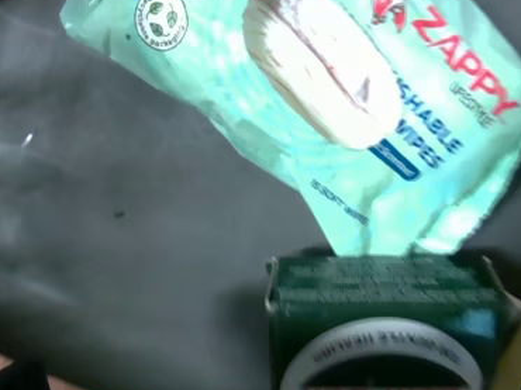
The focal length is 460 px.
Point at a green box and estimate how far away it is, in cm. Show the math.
Position in the image: (383, 359)
Endpoints: (270, 362), (497, 358)
Apparent span = √((497 - 270)² + (362 - 358)²) = 227 px
Real span ≈ 5.9 cm
Depth = focal length · real span / apparent span = 460 · 5.9 / 227 = 12.0 cm
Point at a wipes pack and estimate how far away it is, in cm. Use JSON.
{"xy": [320, 76], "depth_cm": 11.2}
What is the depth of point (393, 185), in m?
0.121
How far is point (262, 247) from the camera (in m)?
0.147
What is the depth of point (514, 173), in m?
0.137
